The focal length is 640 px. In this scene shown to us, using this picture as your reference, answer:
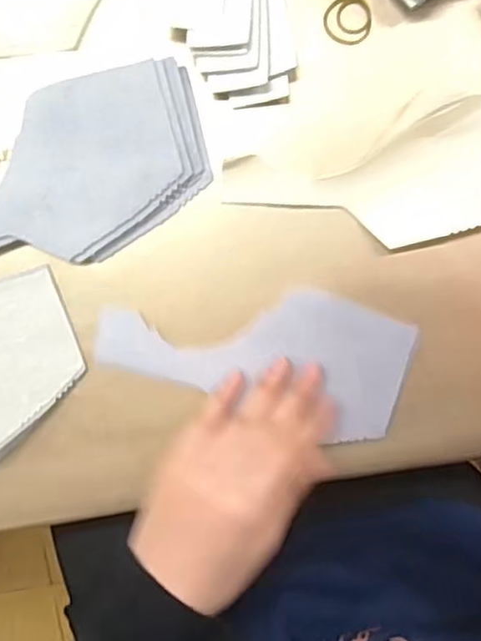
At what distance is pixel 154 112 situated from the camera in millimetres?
358

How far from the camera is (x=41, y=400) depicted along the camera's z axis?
1.259 feet

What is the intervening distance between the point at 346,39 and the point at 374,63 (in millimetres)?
22

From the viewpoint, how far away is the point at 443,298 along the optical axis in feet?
1.229

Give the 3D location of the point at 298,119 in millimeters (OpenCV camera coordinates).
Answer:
(34, -117, 368)

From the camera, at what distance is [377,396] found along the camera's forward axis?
0.377 metres

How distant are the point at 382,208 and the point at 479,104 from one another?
7.7cm

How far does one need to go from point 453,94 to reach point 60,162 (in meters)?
0.226

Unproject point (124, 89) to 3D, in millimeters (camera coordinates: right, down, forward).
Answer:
(-66, -131, 356)

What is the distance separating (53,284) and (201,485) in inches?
5.83

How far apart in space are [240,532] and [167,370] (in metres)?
0.104

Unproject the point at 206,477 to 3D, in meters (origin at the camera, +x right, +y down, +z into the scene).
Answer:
(-0.018, 0.082, 0.339)

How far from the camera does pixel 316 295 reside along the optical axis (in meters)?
0.381

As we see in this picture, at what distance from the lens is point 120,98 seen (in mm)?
357

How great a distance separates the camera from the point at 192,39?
1.155 feet

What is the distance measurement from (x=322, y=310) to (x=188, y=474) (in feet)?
0.400

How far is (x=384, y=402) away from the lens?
0.377 meters

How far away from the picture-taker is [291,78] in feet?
1.206
